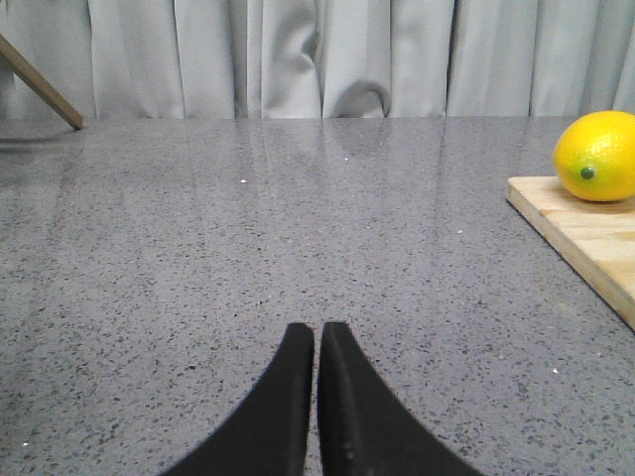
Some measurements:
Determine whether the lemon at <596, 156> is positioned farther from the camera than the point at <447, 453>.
yes
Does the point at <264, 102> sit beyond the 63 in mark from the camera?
no
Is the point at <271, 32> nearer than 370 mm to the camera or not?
no
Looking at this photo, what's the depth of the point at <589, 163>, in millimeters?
approximately 334 mm
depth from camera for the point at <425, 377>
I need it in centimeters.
approximately 22 cm
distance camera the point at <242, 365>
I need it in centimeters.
approximately 23 cm
